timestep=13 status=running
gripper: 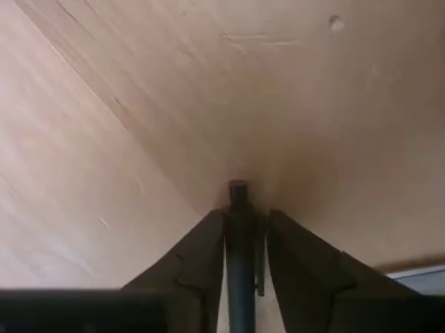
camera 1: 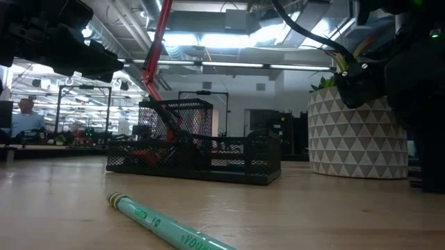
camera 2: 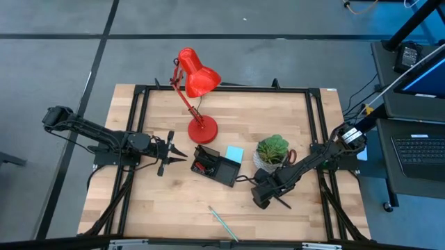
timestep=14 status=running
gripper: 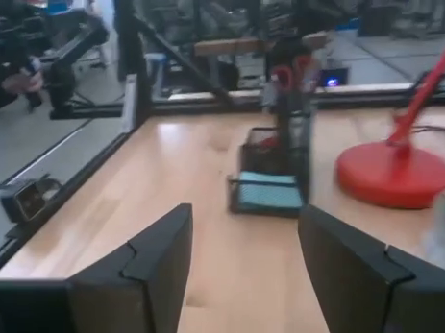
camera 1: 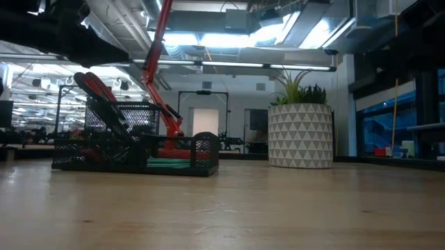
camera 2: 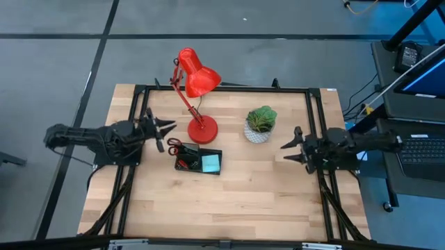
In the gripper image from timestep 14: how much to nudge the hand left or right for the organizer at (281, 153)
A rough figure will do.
3 inches right.
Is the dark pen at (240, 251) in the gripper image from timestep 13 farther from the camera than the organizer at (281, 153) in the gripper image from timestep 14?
No.
